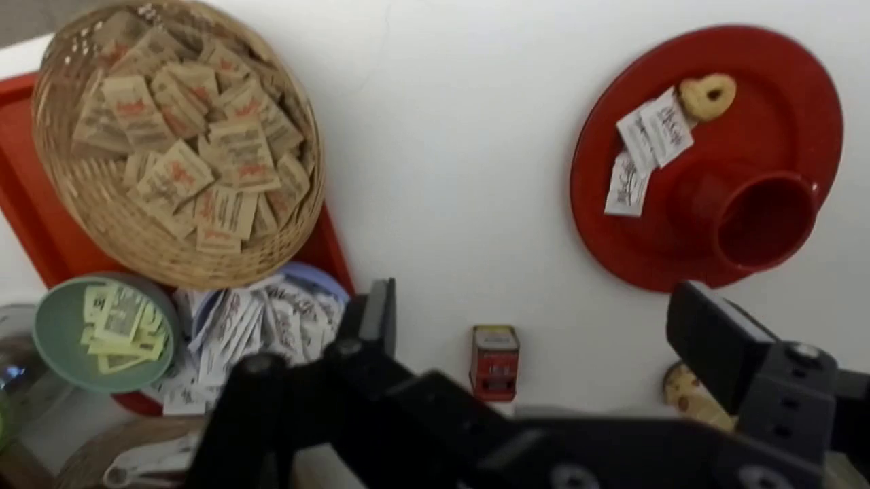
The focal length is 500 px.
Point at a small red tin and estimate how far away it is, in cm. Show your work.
Pixel: (495, 363)
Endpoints: (471, 362), (518, 364)
Apparent size = sqrt((518 - 471)^2 + (364 - 362)^2) = 47 px
Physical size ≈ 4.9 cm
Distance = focal length * physical size / apparent size = 500 * 4.9 / 47 = 52.1 cm
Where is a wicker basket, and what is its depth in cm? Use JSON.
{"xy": [184, 272], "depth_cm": 41.7}
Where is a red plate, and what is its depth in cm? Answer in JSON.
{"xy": [631, 250], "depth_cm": 50.7}
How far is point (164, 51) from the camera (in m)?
0.379
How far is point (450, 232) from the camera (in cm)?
50.1
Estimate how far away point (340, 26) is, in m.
0.425
